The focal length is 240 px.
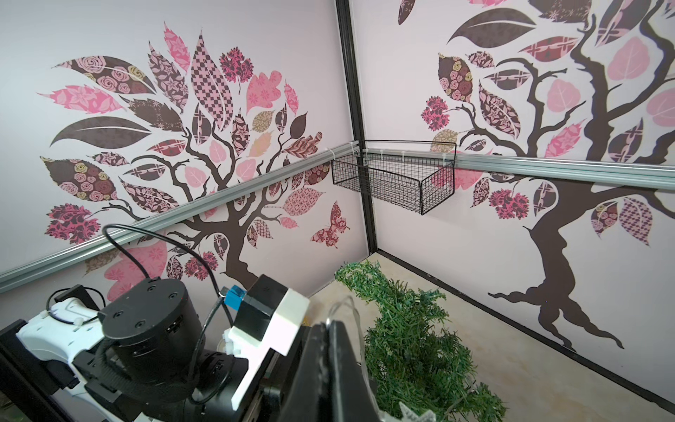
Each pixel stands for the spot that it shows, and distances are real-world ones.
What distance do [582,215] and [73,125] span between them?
1.085 metres

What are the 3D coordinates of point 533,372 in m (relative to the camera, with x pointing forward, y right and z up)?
(0.541, 0.468, -0.362)

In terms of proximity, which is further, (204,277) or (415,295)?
(204,277)

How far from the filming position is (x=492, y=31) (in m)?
0.498

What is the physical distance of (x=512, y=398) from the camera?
50.6 cm

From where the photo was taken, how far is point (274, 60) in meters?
0.688

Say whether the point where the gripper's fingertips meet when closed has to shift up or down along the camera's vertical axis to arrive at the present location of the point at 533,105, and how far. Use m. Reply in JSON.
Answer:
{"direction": "up", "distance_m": 0.240}

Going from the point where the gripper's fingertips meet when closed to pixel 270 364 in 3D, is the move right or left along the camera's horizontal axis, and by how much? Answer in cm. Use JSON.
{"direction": "left", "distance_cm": 5.3}

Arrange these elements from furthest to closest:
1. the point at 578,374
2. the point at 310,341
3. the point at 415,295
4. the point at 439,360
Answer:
1. the point at 578,374
2. the point at 439,360
3. the point at 415,295
4. the point at 310,341

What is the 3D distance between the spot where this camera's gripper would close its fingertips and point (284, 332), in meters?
0.093

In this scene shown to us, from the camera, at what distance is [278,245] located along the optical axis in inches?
32.33

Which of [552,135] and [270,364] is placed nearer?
[270,364]

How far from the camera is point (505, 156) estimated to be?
21.71 inches

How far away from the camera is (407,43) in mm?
650

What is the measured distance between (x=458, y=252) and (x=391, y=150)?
378 millimetres

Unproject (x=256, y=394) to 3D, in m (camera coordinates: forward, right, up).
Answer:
(0.195, -0.060, -0.148)

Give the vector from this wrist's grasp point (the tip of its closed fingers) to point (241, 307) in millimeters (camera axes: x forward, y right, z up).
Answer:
(80, -66, -21)

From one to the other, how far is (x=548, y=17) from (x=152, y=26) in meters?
0.802

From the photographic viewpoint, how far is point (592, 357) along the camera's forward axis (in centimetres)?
56.2

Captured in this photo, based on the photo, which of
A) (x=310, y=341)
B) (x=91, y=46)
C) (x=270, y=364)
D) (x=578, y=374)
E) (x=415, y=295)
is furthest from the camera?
(x=578, y=374)

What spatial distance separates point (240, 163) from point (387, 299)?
564mm

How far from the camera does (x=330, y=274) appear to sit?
0.987 metres

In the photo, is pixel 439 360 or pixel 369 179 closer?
pixel 439 360

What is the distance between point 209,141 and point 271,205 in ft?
0.834

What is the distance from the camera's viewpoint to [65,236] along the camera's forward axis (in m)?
0.515

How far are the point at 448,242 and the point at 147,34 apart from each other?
0.959m

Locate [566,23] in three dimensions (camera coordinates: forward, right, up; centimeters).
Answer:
(41.5, 42.0, 29.5)
